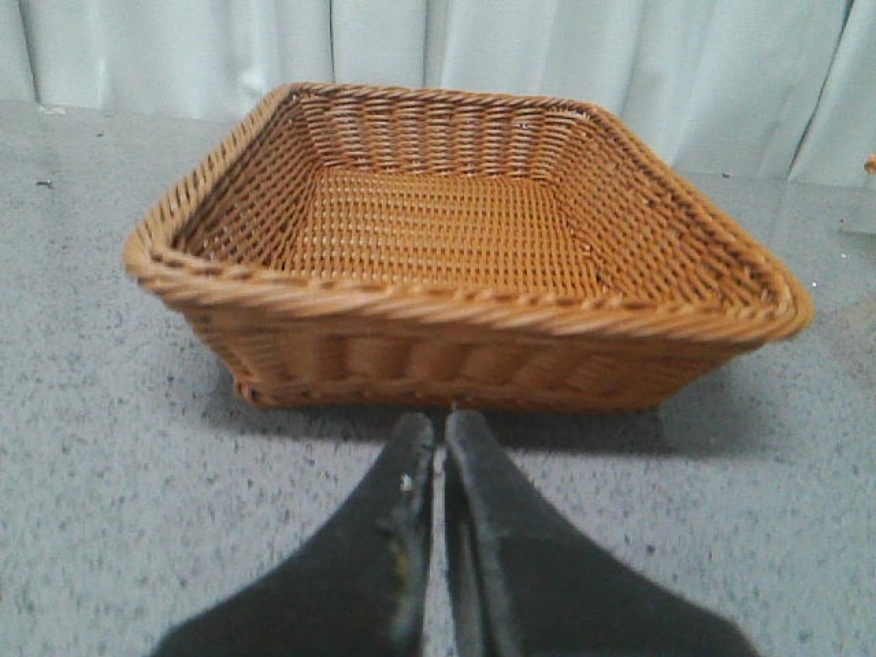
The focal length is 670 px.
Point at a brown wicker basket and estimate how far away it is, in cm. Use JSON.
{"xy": [466, 293], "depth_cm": 21.7}
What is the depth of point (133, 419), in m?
0.251
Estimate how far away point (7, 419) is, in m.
0.245
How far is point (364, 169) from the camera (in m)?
0.499
